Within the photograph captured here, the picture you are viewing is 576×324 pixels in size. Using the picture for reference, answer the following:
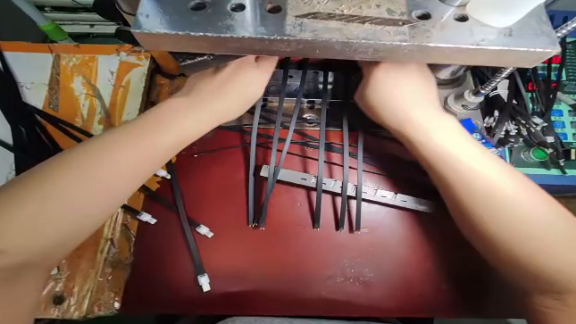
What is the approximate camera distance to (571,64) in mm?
465

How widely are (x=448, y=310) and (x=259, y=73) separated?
1.265 feet

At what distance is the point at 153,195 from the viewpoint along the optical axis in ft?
1.017

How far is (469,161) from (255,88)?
216 mm

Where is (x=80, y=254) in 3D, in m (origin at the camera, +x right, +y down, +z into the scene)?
(-0.212, 0.124, 0.279)

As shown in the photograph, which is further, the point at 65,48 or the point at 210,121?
the point at 65,48

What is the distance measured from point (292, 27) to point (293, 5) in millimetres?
25

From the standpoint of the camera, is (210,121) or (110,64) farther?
(110,64)

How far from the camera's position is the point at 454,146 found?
9.73 inches

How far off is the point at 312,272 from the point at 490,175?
207 millimetres

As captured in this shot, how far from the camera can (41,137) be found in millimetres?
318

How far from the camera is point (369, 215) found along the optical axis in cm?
31.3

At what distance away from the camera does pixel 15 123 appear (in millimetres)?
321

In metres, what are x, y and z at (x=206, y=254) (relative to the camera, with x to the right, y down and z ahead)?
(-0.087, 0.130, 0.294)

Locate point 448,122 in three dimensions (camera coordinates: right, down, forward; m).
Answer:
(0.146, -0.048, 0.258)

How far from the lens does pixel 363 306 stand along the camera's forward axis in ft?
0.946

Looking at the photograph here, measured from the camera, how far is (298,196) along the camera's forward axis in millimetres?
317

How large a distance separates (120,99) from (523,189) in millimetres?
429

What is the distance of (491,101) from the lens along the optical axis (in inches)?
16.48

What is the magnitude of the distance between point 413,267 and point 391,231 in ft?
0.175
